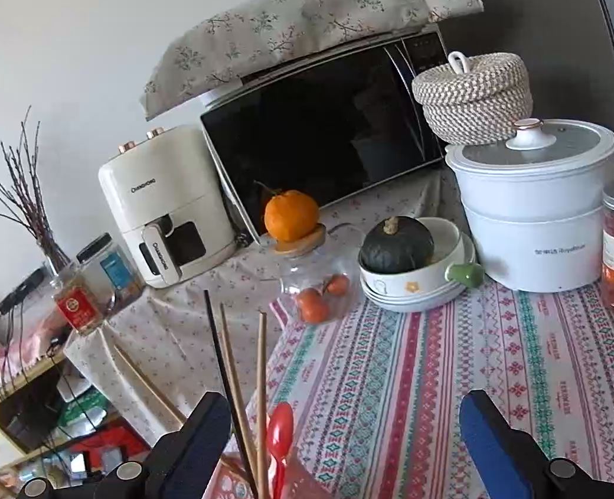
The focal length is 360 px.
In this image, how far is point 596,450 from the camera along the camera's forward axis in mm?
198

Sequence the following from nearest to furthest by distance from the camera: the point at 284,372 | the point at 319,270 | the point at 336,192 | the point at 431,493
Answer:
the point at 431,493 → the point at 284,372 → the point at 319,270 → the point at 336,192

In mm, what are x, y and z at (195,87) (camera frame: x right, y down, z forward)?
(-171, -247, 493)

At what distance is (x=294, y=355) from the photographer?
49.8 centimetres

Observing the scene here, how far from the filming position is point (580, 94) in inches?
18.32

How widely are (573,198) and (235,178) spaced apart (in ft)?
1.611

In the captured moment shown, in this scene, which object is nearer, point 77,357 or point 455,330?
point 455,330

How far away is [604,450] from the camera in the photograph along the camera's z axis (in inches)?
7.60

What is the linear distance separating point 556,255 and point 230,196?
53.4 centimetres

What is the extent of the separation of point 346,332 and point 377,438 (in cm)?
18.8

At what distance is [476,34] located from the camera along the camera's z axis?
2.097 ft

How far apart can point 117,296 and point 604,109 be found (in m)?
1.003

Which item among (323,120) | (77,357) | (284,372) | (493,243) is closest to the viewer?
(493,243)

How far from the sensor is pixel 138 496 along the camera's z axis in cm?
6.1

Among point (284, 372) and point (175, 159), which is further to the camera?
point (175, 159)

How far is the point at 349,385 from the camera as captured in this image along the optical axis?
1.338 ft

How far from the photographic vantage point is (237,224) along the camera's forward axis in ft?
2.400

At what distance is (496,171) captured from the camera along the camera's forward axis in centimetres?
34.2

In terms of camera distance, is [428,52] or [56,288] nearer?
[428,52]

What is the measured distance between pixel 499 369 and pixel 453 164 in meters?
0.247

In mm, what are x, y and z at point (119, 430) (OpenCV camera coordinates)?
(-548, 483, 838)

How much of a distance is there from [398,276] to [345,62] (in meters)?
0.371

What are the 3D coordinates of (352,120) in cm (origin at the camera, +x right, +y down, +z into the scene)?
(7.3, -22.3, 59.6)
